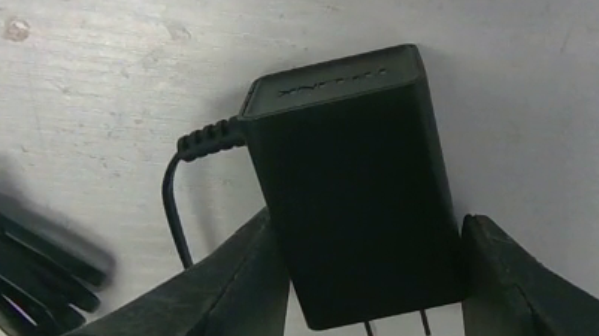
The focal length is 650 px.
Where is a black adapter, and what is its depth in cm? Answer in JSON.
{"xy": [333, 124], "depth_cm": 12.0}
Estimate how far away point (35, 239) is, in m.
0.148
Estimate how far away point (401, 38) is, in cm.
13.5
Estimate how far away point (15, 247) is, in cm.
14.4
